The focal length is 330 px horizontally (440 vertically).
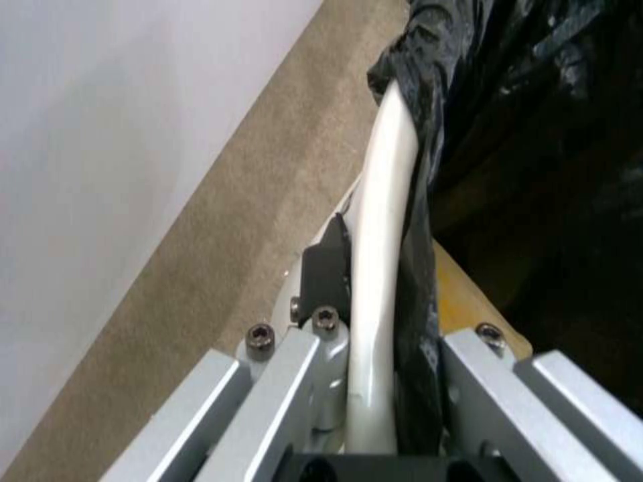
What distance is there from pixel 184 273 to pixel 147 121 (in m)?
0.215

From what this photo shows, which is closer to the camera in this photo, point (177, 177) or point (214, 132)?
point (177, 177)

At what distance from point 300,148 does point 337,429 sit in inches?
26.47

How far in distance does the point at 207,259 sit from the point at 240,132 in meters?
0.230

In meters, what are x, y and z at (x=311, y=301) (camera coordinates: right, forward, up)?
(-0.003, 0.104, -0.015)

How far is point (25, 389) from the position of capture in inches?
13.81

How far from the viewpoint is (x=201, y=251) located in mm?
554

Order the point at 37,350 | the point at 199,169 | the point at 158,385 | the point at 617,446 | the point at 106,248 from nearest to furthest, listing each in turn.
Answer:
1. the point at 617,446
2. the point at 37,350
3. the point at 106,248
4. the point at 158,385
5. the point at 199,169

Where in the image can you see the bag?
(429, 168)

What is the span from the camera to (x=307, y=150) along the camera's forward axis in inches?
29.30

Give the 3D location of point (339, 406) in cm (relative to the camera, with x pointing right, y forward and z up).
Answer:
(0.5, 9.6, -3.6)

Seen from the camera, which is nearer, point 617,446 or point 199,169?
point 617,446

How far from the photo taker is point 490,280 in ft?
0.741

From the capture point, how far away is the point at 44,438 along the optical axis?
0.393 metres

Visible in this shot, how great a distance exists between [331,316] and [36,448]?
478mm

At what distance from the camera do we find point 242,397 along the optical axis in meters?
0.087

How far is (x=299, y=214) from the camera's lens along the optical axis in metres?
0.670

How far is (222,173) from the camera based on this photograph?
0.629 meters
